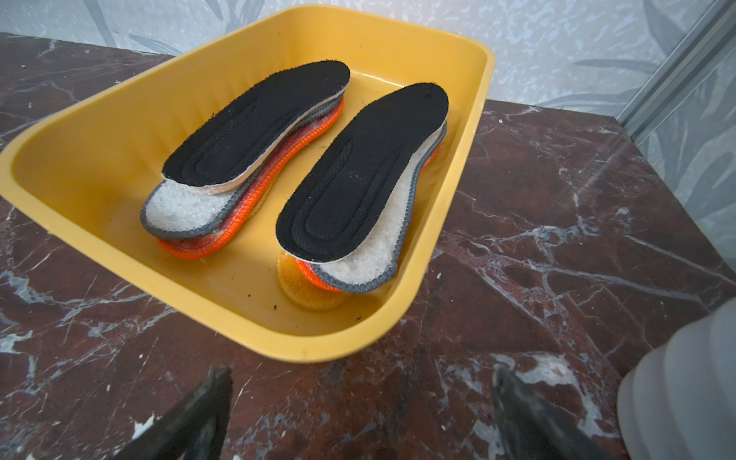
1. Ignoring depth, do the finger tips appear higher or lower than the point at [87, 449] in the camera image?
In the camera image, the finger tips appear higher than the point at [87, 449].
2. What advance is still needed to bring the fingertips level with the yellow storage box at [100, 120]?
13.1 centimetres along the approach axis.
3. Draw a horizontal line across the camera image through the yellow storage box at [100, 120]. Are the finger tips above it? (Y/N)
N.
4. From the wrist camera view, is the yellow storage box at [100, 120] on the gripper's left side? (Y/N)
Y
